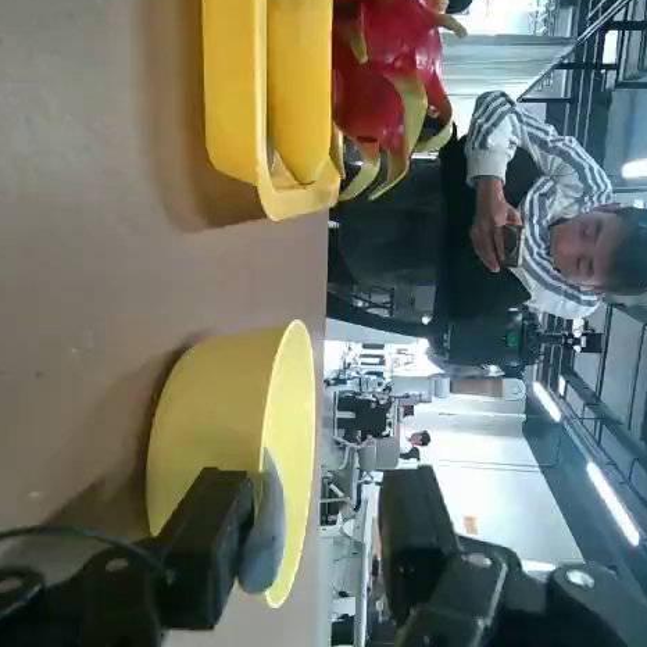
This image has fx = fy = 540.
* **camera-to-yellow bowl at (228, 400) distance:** 0.188 metres.
